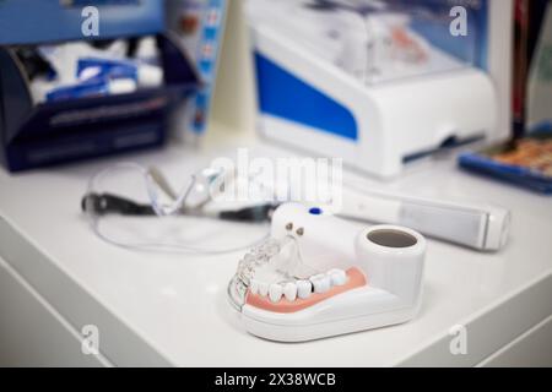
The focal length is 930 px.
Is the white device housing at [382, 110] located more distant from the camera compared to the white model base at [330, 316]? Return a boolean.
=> True
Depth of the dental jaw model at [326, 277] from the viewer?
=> 23.4 inches.
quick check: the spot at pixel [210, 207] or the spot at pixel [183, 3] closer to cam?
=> The spot at pixel [210, 207].
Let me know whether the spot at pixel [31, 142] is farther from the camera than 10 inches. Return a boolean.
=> True
